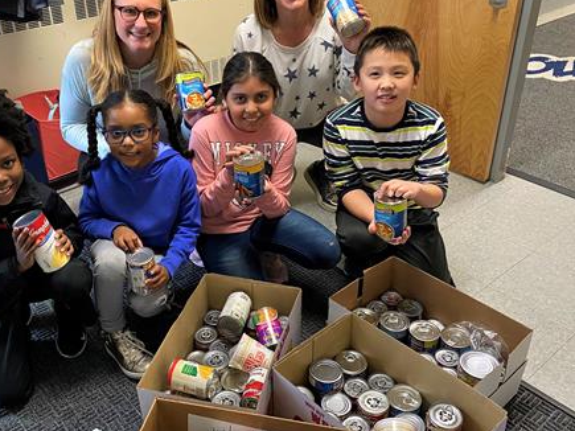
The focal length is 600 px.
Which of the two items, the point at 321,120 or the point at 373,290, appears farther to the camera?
the point at 321,120

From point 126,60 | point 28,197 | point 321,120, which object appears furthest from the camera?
point 321,120

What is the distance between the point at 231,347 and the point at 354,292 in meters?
0.35

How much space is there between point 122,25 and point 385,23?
1.29 meters

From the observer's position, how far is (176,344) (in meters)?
1.43

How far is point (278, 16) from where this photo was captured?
2.06m

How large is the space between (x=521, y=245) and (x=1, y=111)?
5.63 feet

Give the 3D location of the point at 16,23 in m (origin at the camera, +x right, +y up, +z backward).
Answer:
(-1.14, 0.81, -2.43)

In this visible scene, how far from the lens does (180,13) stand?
296 cm

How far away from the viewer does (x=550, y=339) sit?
5.74 ft

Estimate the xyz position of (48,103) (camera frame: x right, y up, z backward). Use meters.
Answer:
(-1.01, 0.47, -2.47)

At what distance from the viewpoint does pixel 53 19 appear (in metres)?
2.54

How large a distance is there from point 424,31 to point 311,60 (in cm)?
65

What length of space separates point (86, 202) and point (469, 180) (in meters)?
1.61

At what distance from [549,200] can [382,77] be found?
45.8 inches

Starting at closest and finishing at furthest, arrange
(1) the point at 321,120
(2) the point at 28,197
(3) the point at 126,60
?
(2) the point at 28,197 < (3) the point at 126,60 < (1) the point at 321,120

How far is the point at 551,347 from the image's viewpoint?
1.72m

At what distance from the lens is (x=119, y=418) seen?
58.5 inches

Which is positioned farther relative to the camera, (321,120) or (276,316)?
(321,120)

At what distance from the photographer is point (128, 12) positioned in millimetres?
1742

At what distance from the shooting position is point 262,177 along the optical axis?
1447 millimetres

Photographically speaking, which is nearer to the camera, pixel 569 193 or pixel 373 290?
pixel 373 290

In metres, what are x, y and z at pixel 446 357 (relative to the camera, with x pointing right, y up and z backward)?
(0.37, -0.34, -1.44)
